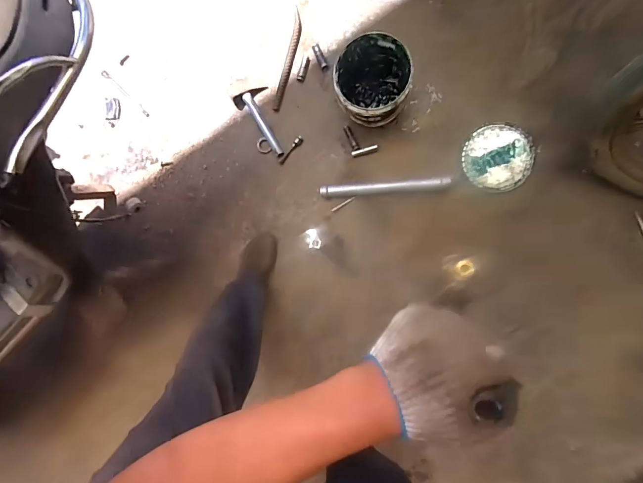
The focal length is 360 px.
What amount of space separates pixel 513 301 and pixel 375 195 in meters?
0.515

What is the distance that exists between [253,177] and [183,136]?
0.920 feet

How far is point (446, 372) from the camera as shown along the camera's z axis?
0.914 ft

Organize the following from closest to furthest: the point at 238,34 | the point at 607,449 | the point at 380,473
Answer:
the point at 380,473, the point at 607,449, the point at 238,34

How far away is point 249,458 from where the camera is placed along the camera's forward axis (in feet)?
0.929

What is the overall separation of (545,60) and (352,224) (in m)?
0.701

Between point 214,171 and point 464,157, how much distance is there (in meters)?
0.773

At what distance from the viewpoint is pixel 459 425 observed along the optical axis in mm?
281

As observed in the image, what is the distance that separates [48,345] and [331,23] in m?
1.585

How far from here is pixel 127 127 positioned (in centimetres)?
123.3

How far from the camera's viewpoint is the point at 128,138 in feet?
4.047

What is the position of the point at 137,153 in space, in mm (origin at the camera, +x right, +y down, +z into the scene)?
(-623, -299, 1225)

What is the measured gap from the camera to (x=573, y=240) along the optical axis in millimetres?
1006

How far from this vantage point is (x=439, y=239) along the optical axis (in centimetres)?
104.6

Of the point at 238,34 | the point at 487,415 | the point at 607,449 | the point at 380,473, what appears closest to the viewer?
the point at 487,415

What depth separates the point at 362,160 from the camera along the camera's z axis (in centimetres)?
110.5

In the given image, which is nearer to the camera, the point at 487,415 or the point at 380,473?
the point at 487,415

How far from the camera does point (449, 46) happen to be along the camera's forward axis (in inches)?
40.97

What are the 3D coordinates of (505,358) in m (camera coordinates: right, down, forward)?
(0.546, 0.347, 1.073)

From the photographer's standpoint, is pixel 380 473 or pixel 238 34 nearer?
pixel 380 473

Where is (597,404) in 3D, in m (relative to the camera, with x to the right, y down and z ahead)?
(0.747, 0.441, 0.976)

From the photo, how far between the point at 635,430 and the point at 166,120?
1.637 metres
